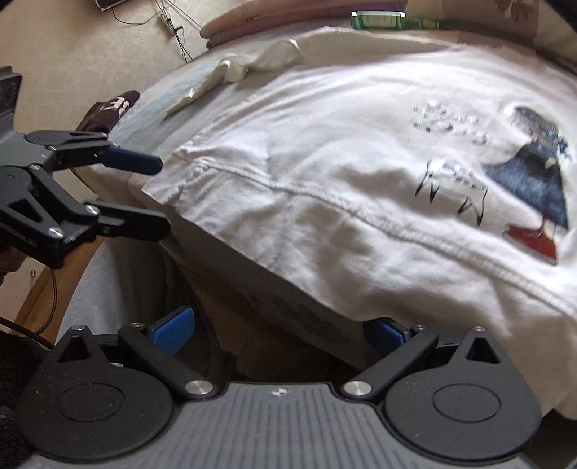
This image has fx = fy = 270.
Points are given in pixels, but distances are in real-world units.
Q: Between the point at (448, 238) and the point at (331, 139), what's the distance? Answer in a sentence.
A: Going straight from the point at (448, 238) to the point at (331, 139) covers 13.5 cm.
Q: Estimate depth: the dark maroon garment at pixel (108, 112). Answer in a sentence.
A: The dark maroon garment at pixel (108, 112) has a depth from the camera of 67.4 cm.
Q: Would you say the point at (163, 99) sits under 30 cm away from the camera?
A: No
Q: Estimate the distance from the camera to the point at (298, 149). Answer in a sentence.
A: The point at (298, 149) is at a depth of 22.7 cm.
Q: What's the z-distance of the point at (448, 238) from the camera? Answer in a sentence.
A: The point at (448, 238) has a depth from the camera of 13.2 cm.
